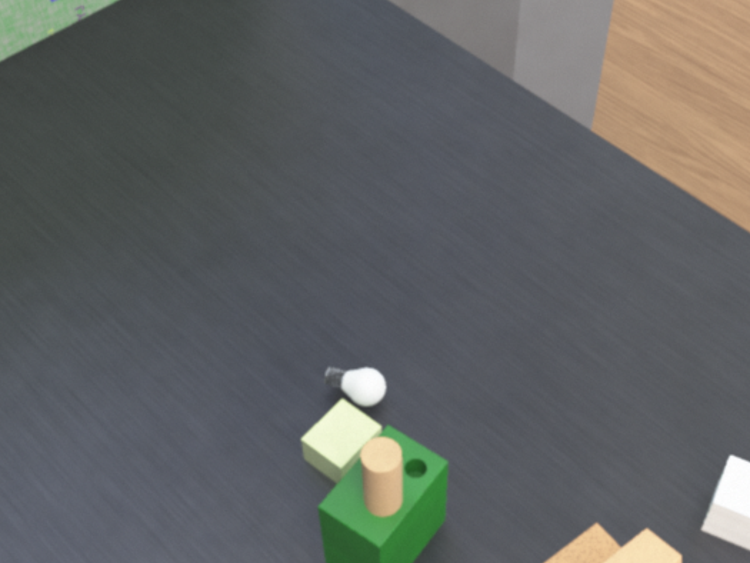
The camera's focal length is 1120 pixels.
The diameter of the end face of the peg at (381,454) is 2 cm.
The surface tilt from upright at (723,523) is 0 degrees.
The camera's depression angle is 50 degrees.
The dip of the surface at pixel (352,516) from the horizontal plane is 1 degree.
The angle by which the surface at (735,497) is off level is 0 degrees.
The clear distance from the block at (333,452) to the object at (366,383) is 1 cm.
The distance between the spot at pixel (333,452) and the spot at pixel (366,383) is 6 cm.
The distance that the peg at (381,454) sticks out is 5 cm.
